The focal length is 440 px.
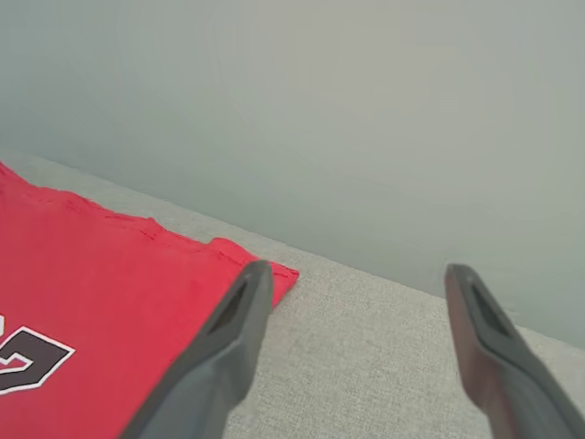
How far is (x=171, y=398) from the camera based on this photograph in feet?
0.223

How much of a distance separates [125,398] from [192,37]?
18.20 inches

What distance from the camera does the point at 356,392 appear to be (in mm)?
325

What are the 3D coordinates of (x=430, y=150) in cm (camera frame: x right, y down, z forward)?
(17.4, -8.6, 54.2)

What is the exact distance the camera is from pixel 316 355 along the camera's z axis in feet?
1.142

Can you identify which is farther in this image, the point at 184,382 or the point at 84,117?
the point at 84,117

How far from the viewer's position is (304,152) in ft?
2.035

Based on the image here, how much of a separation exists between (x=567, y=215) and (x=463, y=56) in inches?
9.30

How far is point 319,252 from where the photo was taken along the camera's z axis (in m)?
0.708

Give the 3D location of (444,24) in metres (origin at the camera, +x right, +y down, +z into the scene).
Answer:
(0.161, -0.208, 0.459)

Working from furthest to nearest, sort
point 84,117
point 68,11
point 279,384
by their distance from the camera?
point 84,117 > point 68,11 > point 279,384

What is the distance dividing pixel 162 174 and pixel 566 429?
0.751 metres

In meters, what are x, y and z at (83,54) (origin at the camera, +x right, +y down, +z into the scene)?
(-0.308, -0.243, 0.686)

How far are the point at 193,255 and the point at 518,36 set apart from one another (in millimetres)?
394

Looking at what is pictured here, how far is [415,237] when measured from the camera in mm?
621

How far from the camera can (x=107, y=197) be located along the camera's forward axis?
1.581ft

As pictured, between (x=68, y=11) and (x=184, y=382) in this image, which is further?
(x=68, y=11)

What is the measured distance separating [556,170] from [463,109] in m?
0.133

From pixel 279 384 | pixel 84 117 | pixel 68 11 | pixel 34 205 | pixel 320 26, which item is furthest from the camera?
pixel 84 117

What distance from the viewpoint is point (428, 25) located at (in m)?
0.466

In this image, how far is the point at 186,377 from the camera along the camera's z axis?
0.072 m

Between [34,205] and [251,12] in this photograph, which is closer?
[34,205]

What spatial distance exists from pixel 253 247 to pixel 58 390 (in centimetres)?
21.1
